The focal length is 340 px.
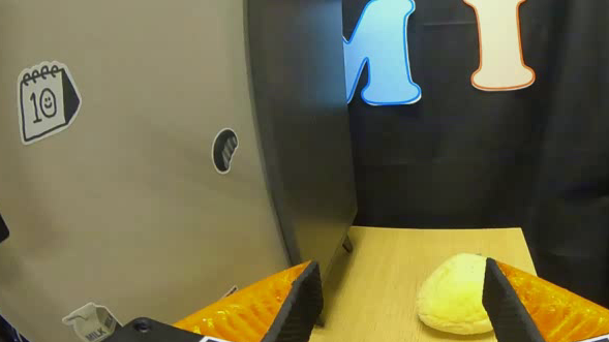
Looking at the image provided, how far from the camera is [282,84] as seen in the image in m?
0.387

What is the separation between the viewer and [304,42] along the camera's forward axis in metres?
0.436

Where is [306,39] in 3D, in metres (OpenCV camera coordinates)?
(-0.005, -0.211, 0.439)

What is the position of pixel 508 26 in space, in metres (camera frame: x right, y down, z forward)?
(0.458, -0.383, 0.583)

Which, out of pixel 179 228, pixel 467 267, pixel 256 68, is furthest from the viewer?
pixel 467 267

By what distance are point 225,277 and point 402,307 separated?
342 mm

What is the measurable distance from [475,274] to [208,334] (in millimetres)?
455

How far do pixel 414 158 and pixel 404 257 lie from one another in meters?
0.283

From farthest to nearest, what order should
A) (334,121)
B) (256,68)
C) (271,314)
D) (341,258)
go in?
(341,258) → (334,121) → (256,68) → (271,314)

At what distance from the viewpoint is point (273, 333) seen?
0.296 ft

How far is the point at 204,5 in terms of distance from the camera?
259mm

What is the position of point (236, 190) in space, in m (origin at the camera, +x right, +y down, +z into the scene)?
(-0.072, 0.024, 0.341)

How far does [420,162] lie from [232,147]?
57.5 centimetres

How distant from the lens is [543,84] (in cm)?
58.9

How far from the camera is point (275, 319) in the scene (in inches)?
3.89

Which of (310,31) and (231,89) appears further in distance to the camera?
(310,31)

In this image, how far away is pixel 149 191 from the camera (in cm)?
23.5

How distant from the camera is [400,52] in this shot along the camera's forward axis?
70.5 cm

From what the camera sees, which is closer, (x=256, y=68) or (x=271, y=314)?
(x=271, y=314)

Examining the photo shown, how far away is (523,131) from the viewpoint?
0.647 meters

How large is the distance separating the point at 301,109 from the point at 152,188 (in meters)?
0.258

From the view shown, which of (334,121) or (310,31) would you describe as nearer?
(310,31)

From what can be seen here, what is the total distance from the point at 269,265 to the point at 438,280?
26.7 cm
